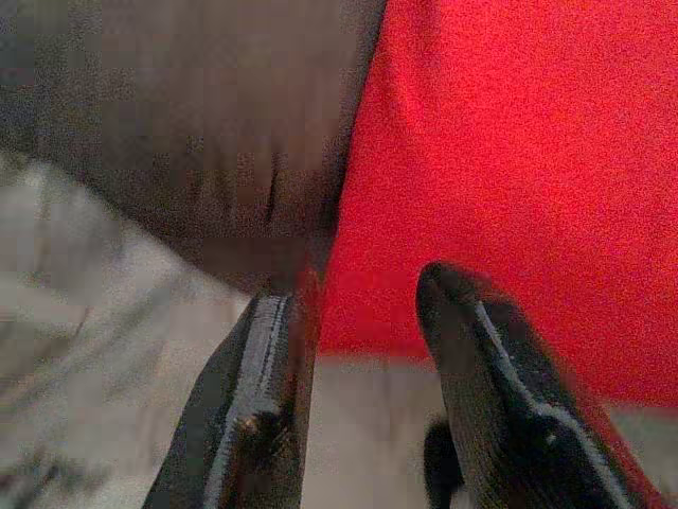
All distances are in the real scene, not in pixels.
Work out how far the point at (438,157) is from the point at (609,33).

0.079m

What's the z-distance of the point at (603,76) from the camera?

0.165m

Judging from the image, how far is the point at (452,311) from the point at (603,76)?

0.143m

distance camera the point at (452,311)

0.078m

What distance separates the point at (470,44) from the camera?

0.173m

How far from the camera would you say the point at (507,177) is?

0.169m

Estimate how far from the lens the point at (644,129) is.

0.162m

